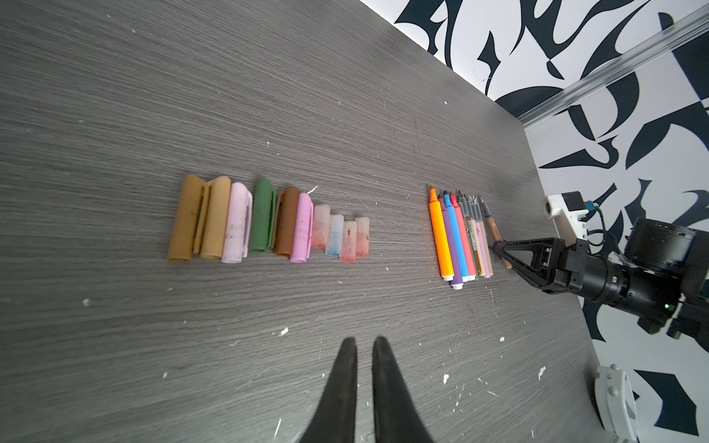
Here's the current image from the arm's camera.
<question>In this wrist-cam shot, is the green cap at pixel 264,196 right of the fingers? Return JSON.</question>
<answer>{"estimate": false}</answer>
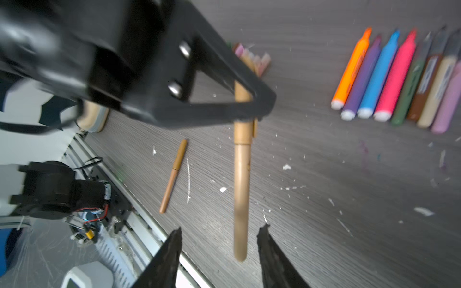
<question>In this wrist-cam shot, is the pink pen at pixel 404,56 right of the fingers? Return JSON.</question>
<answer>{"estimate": true}</answer>
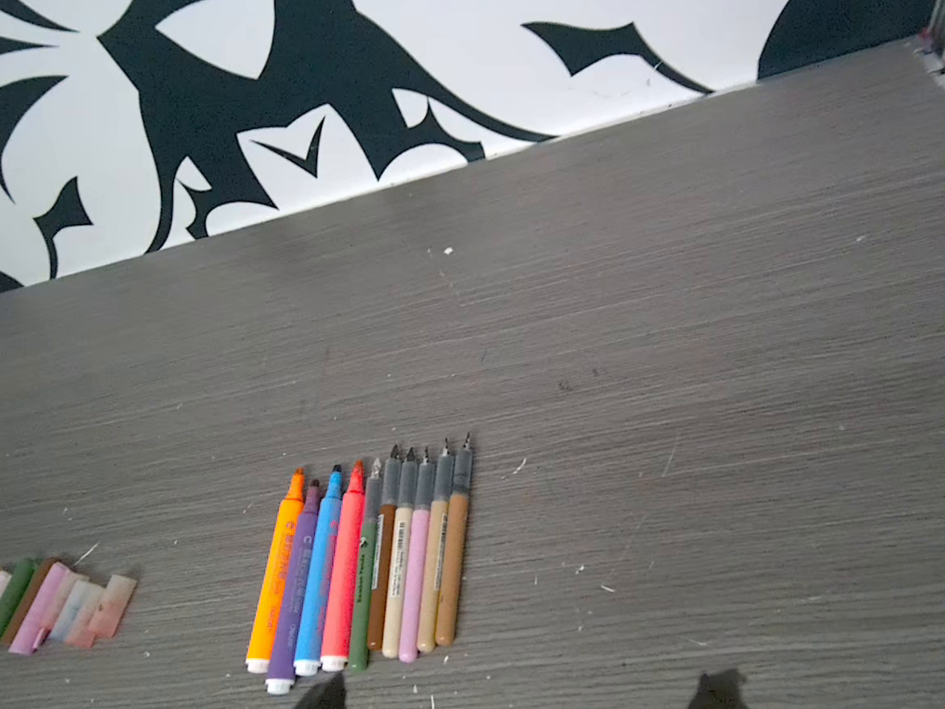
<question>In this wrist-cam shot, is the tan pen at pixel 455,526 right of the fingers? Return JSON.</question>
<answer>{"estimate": false}</answer>
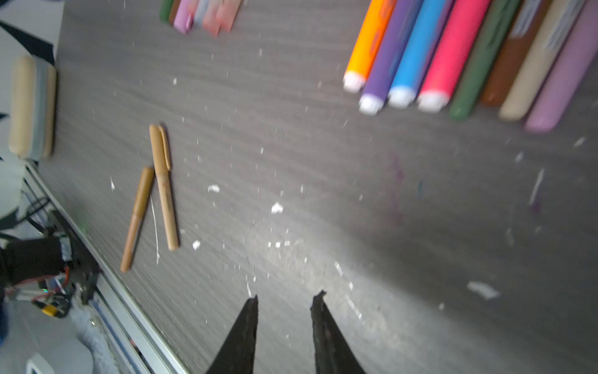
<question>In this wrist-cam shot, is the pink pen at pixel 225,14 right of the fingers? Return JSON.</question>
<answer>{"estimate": false}</answer>
